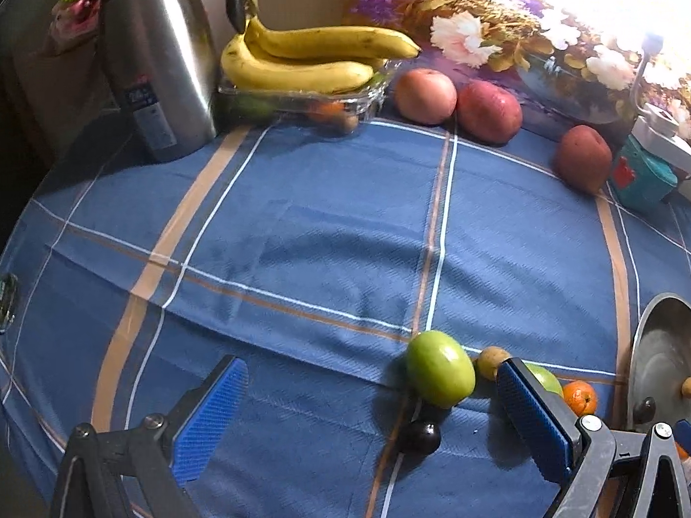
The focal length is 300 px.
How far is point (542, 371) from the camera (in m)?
0.165
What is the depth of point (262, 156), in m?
0.269
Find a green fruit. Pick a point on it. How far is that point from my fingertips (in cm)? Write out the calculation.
Where the fingertips would meet: pixel (368, 347), depth ≈ 13.1 cm
Green fruit: pixel (441, 372), depth ≈ 15.9 cm
Forward = object depth − fingertip depth = 15.9 − 13.1 = 2.8 cm
Right of the fingertips ≈ 4.1 cm
Down from the fingertips ≈ 2.3 cm
Total distance = √(forward² + right² + down²) = √(2.8² + 4.1² + 2.3²) = 5.5 cm
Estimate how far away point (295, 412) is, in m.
0.172
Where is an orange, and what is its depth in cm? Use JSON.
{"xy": [579, 396], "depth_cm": 16.0}
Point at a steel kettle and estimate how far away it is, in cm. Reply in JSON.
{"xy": [159, 59], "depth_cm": 17.3}
